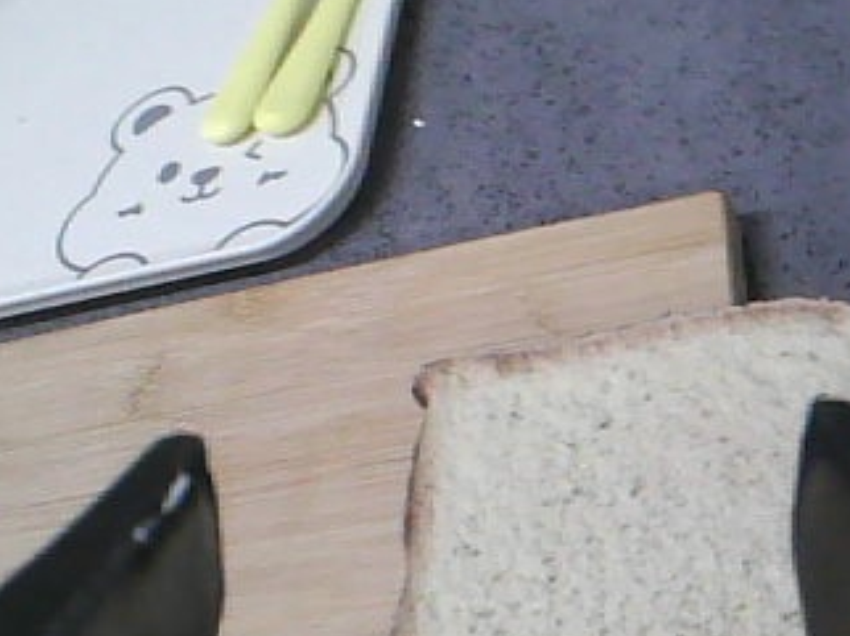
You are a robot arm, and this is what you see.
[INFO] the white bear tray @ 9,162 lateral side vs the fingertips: Left.
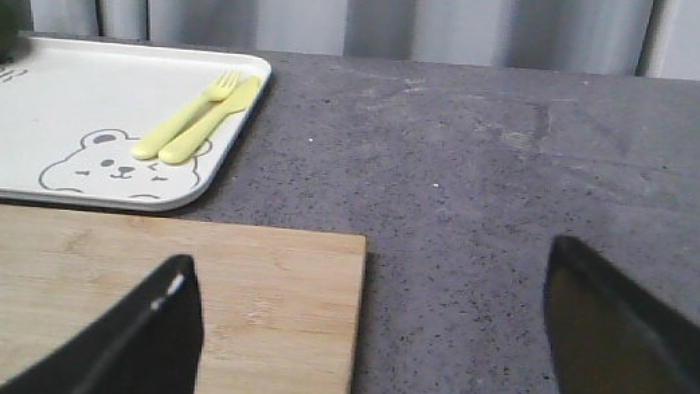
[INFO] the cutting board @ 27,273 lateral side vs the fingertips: Left.
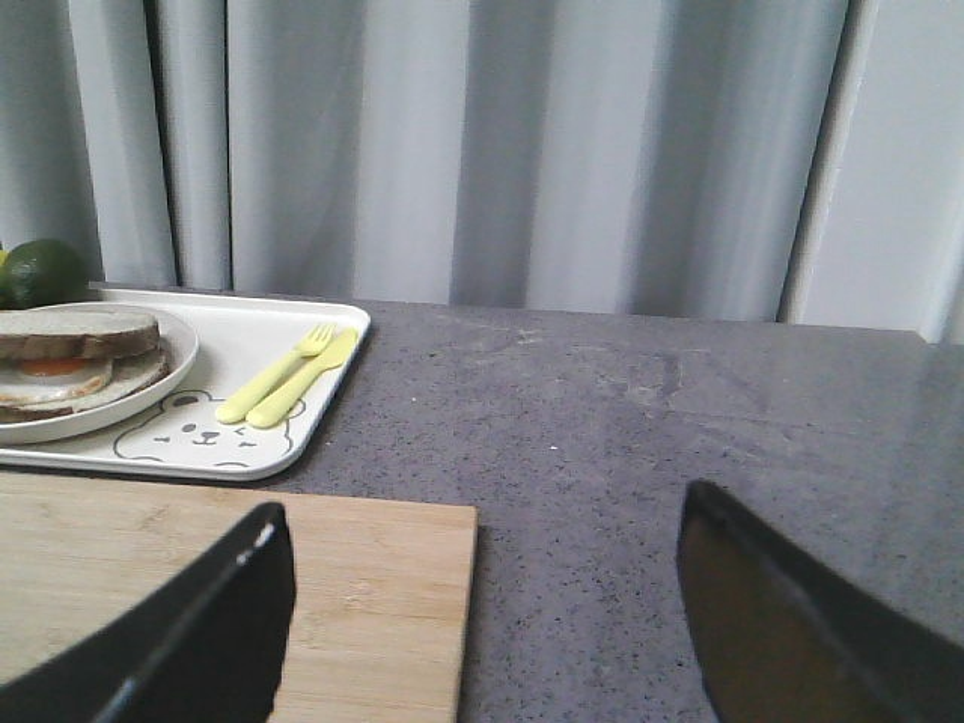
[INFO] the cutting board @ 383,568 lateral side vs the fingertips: Left.
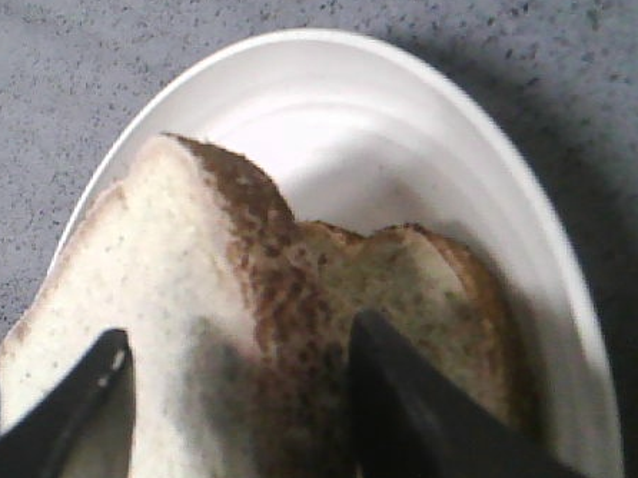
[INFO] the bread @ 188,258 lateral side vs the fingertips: Left.
